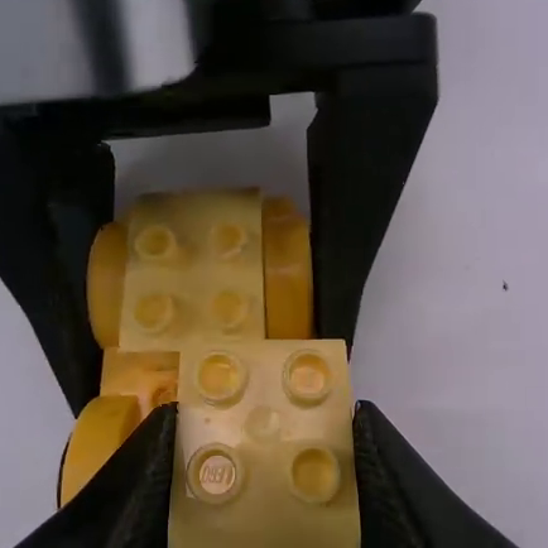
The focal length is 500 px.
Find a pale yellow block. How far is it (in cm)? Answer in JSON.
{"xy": [264, 471], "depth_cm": 8.6}
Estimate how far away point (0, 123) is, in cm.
9.3
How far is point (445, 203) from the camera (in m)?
0.166
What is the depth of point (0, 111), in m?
0.093
